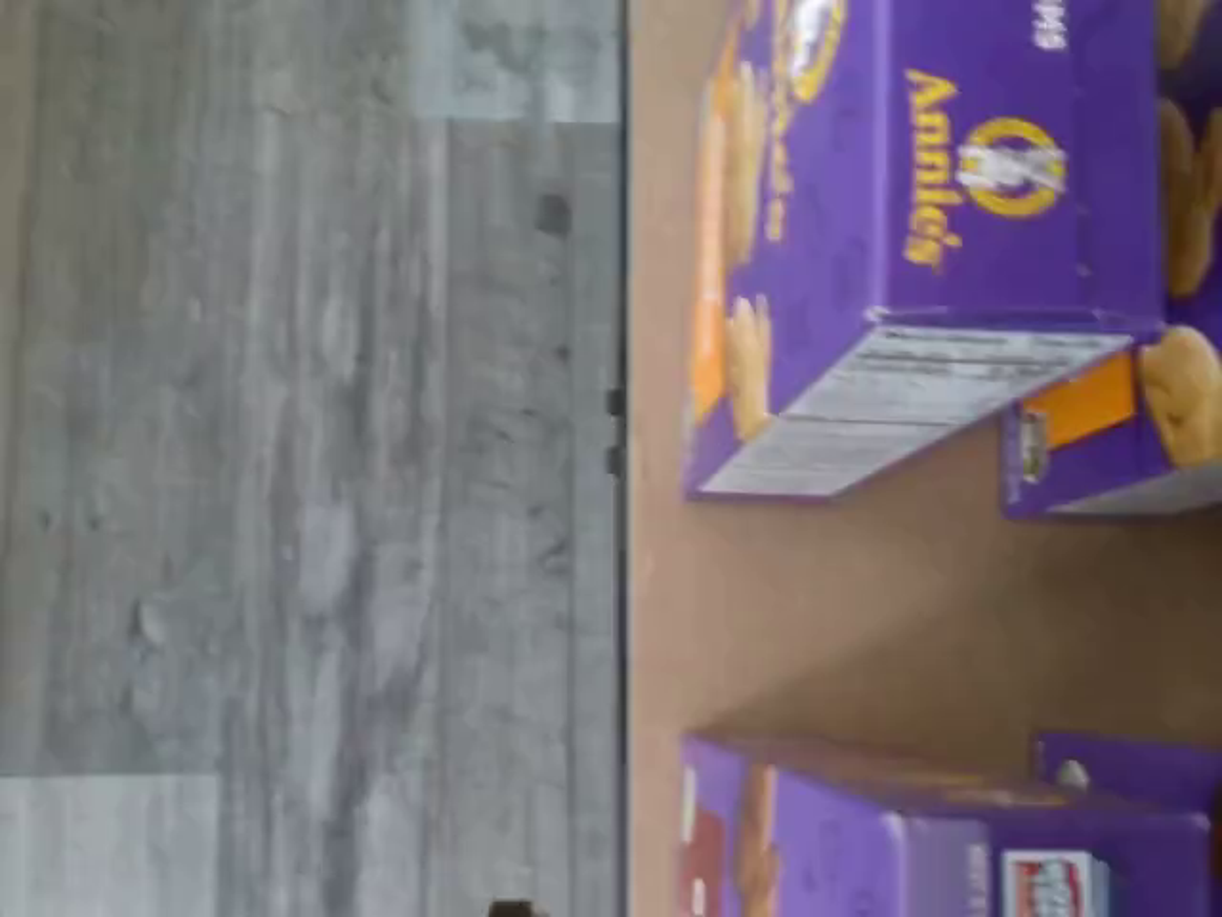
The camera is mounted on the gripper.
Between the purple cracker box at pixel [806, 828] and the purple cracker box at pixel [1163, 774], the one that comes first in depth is the purple cracker box at pixel [806, 828].
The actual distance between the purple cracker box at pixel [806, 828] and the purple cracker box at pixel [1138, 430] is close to 15.5 centimeters.
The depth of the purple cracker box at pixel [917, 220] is 17.5 centimeters.
